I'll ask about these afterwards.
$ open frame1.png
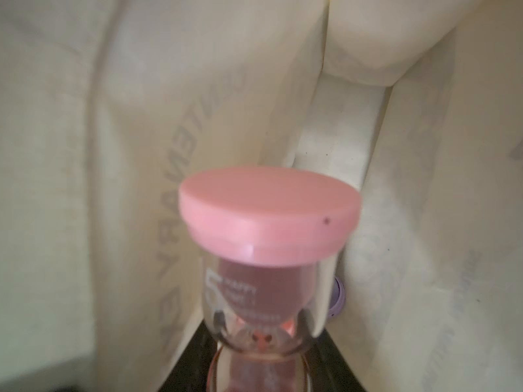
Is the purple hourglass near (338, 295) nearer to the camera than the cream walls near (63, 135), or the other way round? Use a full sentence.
Between the cream walls near (63, 135) and the purple hourglass near (338, 295), the one that comes first in depth is the cream walls.

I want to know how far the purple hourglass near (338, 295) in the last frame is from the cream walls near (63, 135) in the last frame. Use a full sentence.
A straight line from the purple hourglass near (338, 295) in the last frame to the cream walls near (63, 135) in the last frame would be 21.1 centimetres long.

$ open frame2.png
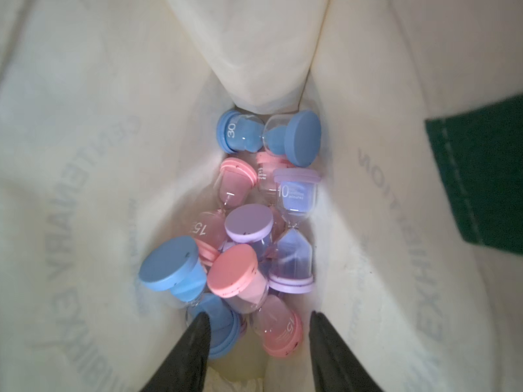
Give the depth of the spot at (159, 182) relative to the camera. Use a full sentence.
Relative to the camera, the spot at (159, 182) sits at a depth of 16.4 centimetres.

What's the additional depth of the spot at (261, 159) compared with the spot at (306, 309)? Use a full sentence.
Seen from the camera, the spot at (261, 159) lies further off than the spot at (306, 309) by about 3.3 centimetres.

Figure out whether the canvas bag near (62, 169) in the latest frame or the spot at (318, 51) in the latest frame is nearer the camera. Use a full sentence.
Out of the spot at (318, 51) in the latest frame and the canvas bag near (62, 169) in the latest frame, closest to the camera is the canvas bag near (62, 169) in the latest frame.

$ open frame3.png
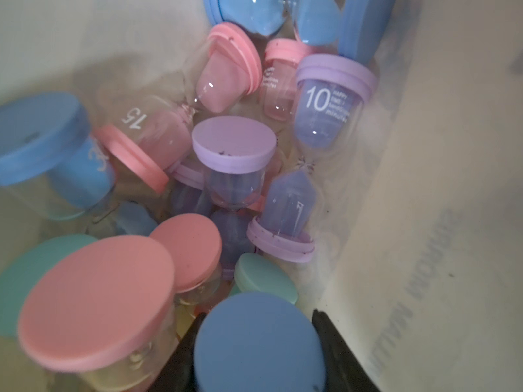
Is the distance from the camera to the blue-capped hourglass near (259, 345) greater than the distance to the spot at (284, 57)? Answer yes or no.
no

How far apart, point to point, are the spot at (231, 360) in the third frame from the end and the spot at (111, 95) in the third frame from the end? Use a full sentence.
The distance of the spot at (231, 360) in the third frame from the end from the spot at (111, 95) in the third frame from the end is about 7.7 centimetres.

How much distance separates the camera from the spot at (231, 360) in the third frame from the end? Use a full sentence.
From the look of it, the spot at (231, 360) in the third frame from the end is 7.1 centimetres from the camera.

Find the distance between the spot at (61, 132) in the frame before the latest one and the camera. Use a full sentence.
The scene depth at the spot at (61, 132) in the frame before the latest one is 9.0 centimetres.

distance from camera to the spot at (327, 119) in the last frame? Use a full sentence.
The estimated depth of the spot at (327, 119) in the last frame from the camera is 10.5 centimetres.

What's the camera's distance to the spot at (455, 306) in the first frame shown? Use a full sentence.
The depth of the spot at (455, 306) in the first frame shown is 11.5 centimetres.

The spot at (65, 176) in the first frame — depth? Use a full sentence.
From the lens, the spot at (65, 176) in the first frame is about 4.8 centimetres away.

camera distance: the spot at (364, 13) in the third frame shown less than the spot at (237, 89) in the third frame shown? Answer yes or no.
yes

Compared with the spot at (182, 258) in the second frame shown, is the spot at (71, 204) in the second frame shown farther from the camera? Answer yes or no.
no

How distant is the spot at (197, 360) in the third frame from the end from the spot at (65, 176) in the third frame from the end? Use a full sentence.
The spot at (65, 176) in the third frame from the end and the spot at (197, 360) in the third frame from the end are 5.8 centimetres apart.

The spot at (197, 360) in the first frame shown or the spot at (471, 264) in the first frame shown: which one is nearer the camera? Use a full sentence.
Between the spot at (197, 360) in the first frame shown and the spot at (471, 264) in the first frame shown, the one closer to the camera is the spot at (197, 360) in the first frame shown.

